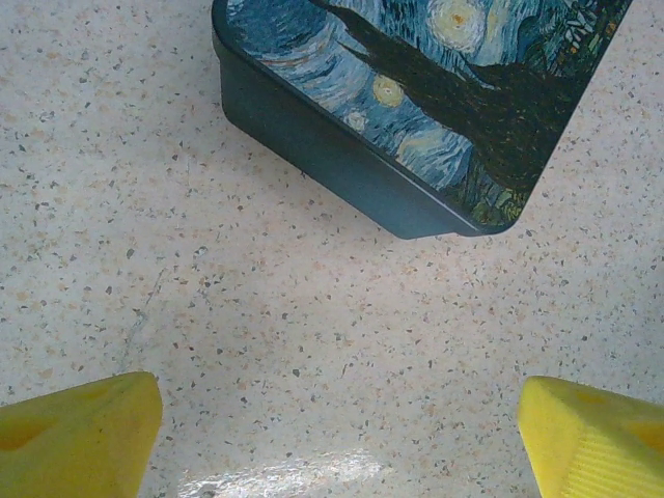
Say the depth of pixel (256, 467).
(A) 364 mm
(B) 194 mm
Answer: B
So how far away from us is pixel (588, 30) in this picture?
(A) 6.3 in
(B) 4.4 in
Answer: A
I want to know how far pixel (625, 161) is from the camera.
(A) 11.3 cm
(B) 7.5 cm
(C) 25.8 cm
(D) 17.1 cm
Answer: C
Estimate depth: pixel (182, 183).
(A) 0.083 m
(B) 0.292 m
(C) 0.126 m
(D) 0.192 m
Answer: D
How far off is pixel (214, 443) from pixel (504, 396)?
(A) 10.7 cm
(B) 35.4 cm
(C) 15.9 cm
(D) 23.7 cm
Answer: C
